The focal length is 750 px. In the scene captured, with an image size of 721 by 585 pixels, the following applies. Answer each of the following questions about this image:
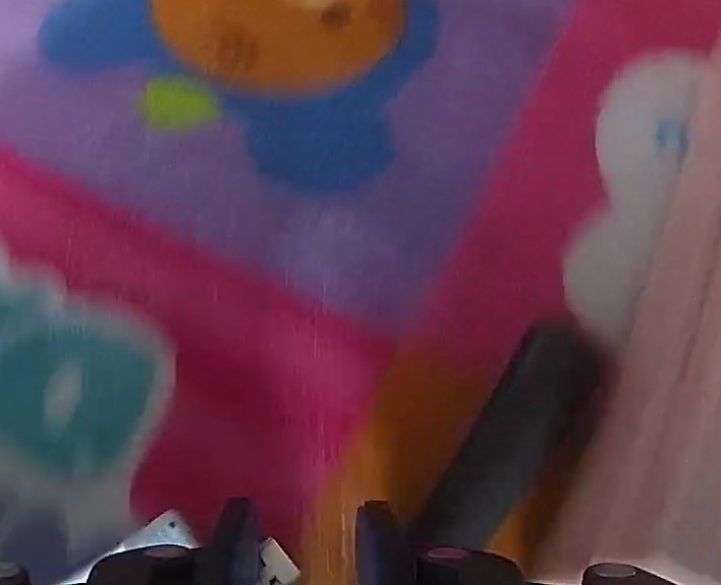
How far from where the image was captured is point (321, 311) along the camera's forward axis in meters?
0.20

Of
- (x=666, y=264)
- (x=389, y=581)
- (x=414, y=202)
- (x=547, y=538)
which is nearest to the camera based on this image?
(x=389, y=581)

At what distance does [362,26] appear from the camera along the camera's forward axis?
0.804ft

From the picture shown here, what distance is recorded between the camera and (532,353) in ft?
0.60

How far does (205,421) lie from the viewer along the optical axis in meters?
0.19

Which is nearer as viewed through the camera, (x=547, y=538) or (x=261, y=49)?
(x=547, y=538)

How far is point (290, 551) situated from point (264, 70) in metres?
0.15

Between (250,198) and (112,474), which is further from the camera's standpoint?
(250,198)

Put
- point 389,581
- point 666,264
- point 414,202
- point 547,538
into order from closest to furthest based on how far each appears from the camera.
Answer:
1. point 389,581
2. point 547,538
3. point 666,264
4. point 414,202

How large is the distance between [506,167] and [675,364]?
3.76 inches

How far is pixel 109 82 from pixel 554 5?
0.514ft

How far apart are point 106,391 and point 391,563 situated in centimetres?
11.3

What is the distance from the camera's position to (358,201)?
0.711 feet

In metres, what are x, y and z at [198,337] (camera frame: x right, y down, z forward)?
(-0.042, 0.012, 0.196)

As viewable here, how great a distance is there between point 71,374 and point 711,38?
0.25 metres

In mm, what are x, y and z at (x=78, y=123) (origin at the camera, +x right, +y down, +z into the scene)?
(-86, -53, 220)

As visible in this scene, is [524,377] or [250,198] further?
[250,198]

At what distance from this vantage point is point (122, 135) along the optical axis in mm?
220

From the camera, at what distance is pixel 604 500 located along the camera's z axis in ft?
0.46

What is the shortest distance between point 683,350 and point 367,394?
0.264 ft

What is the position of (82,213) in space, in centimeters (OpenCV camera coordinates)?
(-7.9, -2.4, 20.8)

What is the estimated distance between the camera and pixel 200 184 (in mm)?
215

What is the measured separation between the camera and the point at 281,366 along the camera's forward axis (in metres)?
0.19
